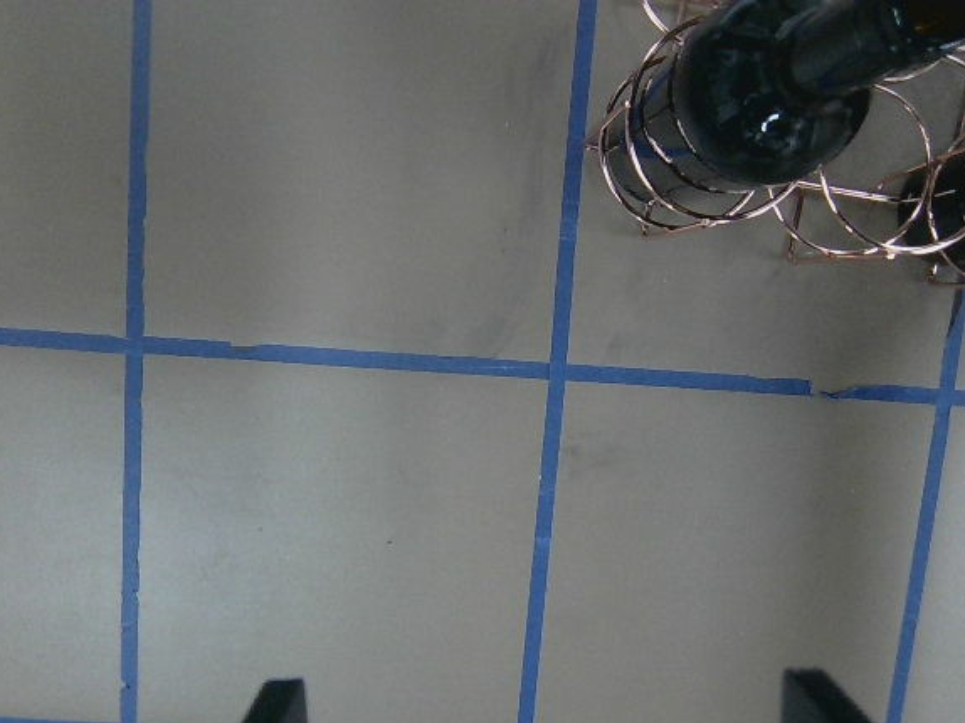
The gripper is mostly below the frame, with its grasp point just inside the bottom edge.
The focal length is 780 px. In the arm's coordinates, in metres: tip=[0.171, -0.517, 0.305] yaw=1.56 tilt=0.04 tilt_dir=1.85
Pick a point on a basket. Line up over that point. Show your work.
Basket: pixel (858, 217)
Going straight down, the gripper lands at: (484, 460)
Error right in the image ≈ 0.220 m
Error up in the image ≈ 0.138 m
Image right, in the arm's axes = (cos(yaw), sin(yaw)) = (cos(1.56), sin(1.56)) = (0.011, 1.000)
Image up, in the arm's axes = (-sin(yaw), cos(yaw)) = (-1.000, 0.011)
Move = error right × image right + error up × image up = 0.220 × (0.011, 1.000) + 0.138 × (-1.000, 0.011) = (-0.136, 0.222) m
Target = tip + move = (0.171, -0.517) + (-0.136, 0.222) = (0.035, -0.295) m
Distance to move = √((-0.136)² + 0.222²) = 0.260 m
Lined up to begin with (within 0.02 m)? 0.260 ≥ 0.02, so no
